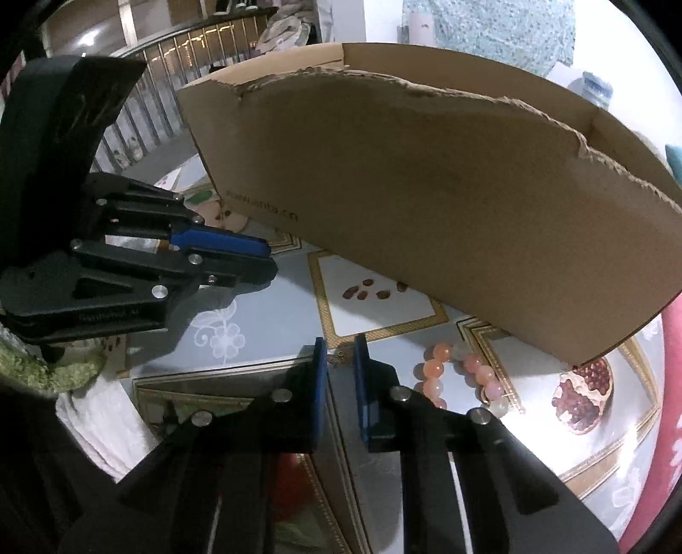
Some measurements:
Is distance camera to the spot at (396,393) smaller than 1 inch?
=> no
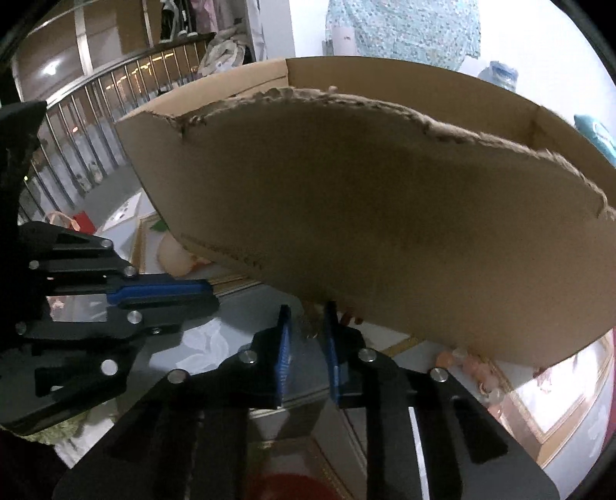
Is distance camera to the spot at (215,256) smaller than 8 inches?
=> yes
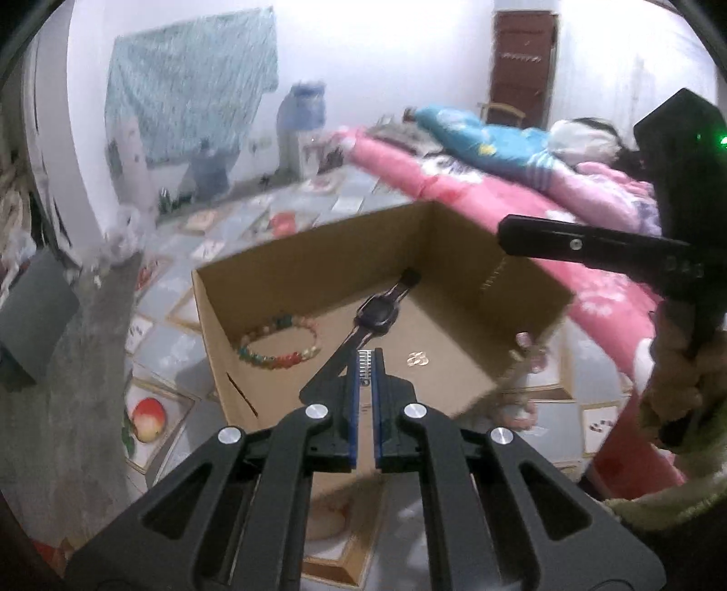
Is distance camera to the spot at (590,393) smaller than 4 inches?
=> no
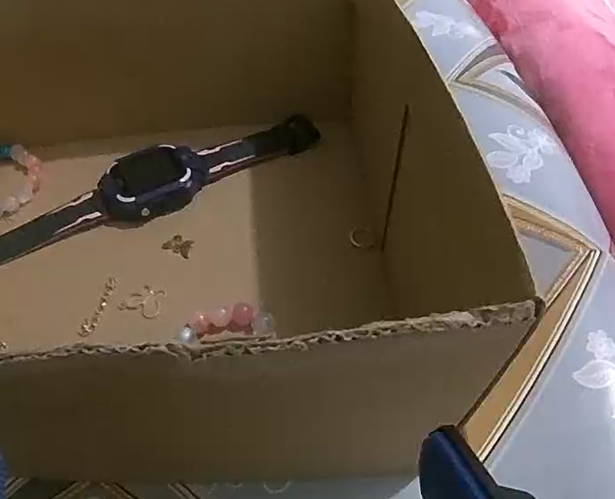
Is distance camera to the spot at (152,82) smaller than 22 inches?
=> yes
